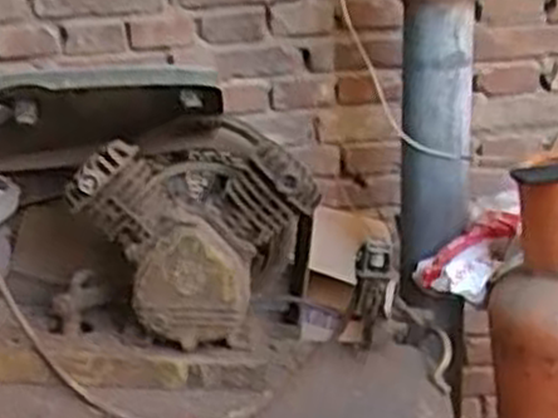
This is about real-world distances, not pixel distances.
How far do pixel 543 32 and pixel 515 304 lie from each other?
51.6 cm

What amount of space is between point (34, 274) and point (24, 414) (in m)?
0.324

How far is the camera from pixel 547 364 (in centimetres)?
129.0

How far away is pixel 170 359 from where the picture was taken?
4.201 ft

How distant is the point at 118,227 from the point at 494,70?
2.388 feet

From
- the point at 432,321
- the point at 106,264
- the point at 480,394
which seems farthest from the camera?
the point at 480,394

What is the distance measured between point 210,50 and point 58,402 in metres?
0.714

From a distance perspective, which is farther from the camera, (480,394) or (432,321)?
(480,394)

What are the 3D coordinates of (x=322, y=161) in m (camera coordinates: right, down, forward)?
(0.079, -0.088, 1.688)

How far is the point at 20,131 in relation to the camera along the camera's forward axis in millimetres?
1493

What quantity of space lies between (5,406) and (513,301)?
29.55 inches

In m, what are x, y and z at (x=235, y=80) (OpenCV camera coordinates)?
(-0.080, -0.234, 1.658)

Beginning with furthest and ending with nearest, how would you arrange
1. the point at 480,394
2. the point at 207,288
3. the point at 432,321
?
1. the point at 480,394
2. the point at 432,321
3. the point at 207,288

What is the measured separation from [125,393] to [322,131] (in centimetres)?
64.3

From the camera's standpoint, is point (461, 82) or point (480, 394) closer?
point (461, 82)

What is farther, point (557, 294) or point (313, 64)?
point (313, 64)

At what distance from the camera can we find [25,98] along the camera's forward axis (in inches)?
49.67

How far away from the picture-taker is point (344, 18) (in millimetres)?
1604

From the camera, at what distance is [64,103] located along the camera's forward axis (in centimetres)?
144.1

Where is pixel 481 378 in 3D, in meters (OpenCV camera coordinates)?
(0.387, 0.326, 1.780)

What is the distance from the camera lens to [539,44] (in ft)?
5.289

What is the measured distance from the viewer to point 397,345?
4.460ft

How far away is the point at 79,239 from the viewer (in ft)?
5.025
